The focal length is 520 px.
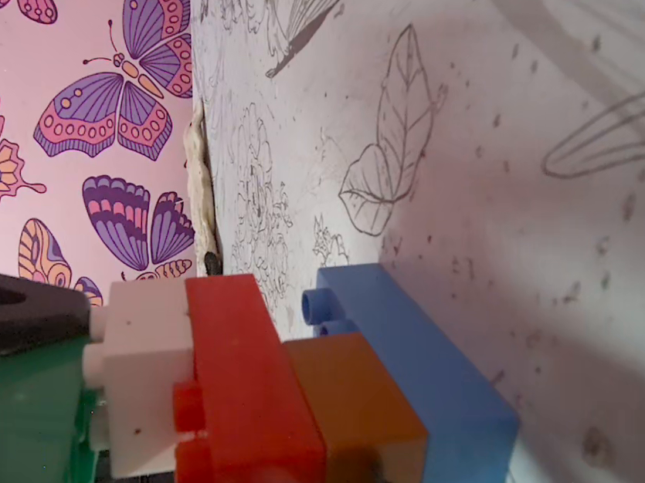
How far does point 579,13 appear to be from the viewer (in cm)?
8.3

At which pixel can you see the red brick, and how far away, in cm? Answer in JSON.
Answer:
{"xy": [253, 409], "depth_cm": 9.8}

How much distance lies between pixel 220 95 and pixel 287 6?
0.204 meters

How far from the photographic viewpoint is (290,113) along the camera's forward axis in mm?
235

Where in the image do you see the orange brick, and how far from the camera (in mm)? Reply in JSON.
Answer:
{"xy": [356, 401], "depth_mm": 103}

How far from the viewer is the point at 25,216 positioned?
680mm

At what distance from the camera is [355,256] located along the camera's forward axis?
173mm

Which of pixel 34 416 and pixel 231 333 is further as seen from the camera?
pixel 231 333

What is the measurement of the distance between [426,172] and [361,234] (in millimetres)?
43

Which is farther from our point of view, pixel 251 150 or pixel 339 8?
pixel 251 150

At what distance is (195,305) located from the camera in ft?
0.416

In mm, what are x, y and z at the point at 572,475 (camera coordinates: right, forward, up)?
(41, 93, -36)

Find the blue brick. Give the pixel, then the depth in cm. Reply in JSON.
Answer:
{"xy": [420, 368], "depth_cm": 11.4}

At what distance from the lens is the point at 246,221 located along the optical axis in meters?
0.351

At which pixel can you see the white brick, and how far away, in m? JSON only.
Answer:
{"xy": [145, 378], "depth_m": 0.110}

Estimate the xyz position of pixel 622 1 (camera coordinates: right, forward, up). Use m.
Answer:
(0.042, 0.076, 0.032)

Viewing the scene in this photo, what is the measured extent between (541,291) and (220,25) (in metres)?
0.366

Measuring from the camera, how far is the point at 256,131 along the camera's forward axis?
303mm

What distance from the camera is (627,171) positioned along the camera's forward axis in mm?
78

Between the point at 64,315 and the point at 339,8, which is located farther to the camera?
the point at 339,8
